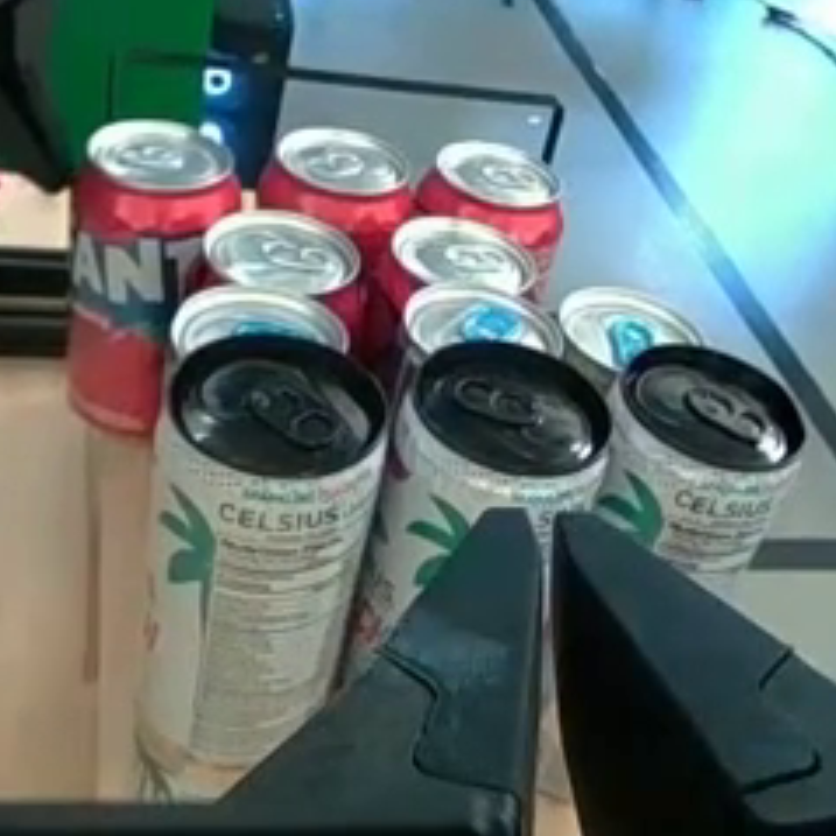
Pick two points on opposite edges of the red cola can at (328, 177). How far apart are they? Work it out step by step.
Real size ≈ 5.9 cm
Edge pixels: (278, 151), (409, 219)
Apparent size = sqrt((409 - 278)^2 + (219 - 151)^2) = 148 px
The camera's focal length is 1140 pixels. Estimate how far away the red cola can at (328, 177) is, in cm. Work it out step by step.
Distance = focal length * real size / apparent size = 1140 * 5.9 / 148 = 45.4 cm
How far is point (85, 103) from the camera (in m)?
1.517
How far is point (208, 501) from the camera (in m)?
0.265
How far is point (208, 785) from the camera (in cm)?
33.0
